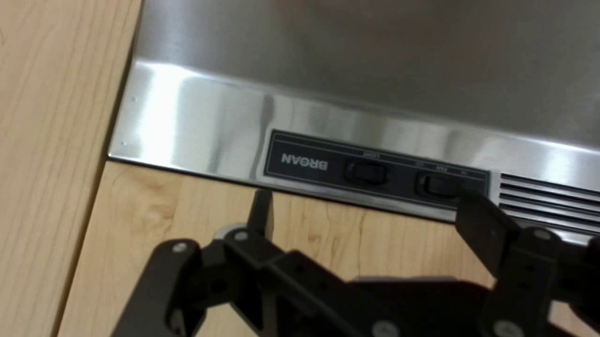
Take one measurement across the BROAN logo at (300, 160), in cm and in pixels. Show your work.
Physical size ≈ 2.9 cm
Edges: (282, 157), (327, 166)
Size in pixels = √((327 − 282)² + (166 − 157)²) = 46 px
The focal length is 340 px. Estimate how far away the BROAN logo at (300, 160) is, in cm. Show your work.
Depth = focal length × physical size / size in pixels = 340 × 2.9 / 46 = 21.4 cm
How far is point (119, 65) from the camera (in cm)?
22.2
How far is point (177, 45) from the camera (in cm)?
20.4
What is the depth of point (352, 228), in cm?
21.6
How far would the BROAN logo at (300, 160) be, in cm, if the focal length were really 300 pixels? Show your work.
Depth = focal length × physical size / size in pixels = 300 × 2.9 / 46 = 18.9 cm
